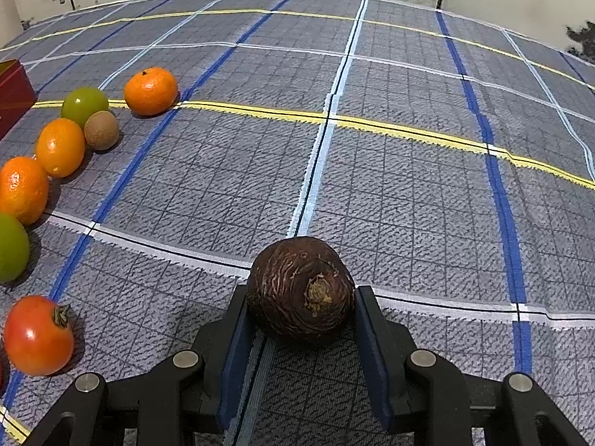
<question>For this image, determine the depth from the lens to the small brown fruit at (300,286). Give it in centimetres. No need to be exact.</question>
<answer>Around 10 cm.</answer>
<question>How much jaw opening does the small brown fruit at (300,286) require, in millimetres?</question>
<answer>Around 36 mm.</answer>
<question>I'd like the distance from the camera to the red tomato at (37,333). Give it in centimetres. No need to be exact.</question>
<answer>Around 9 cm.</answer>
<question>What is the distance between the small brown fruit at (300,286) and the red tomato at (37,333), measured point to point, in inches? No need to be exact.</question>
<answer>Around 4 in.</answer>
